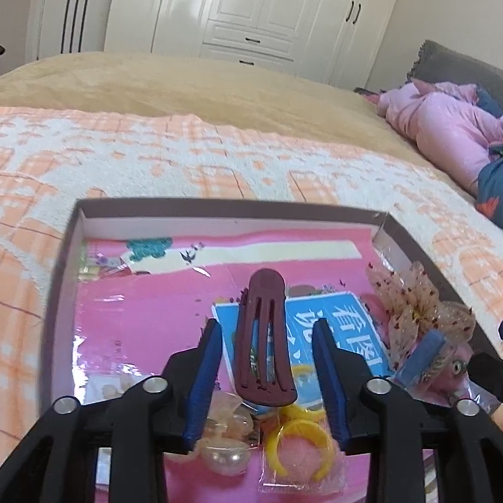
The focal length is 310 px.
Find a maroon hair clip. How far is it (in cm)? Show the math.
Location: (266, 336)
Opposite edges: (234, 341), (286, 336)
Size in pixels = sqrt((286 - 234)^2 + (341 - 336)^2) = 52 px
Real size: about 3.1 cm
Depth = focal length * real size / size in pixels = 310 * 3.1 / 52 = 18.5 cm
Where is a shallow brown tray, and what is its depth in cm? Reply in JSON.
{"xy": [61, 286], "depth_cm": 14.8}
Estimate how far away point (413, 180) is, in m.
0.563
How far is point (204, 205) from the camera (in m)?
0.237
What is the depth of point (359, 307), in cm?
23.9
